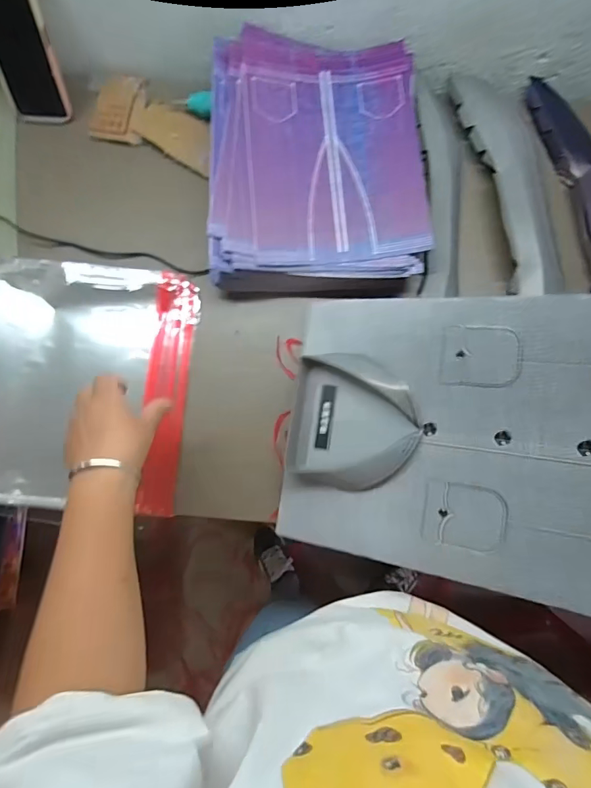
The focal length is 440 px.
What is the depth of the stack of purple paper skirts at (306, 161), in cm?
54.5
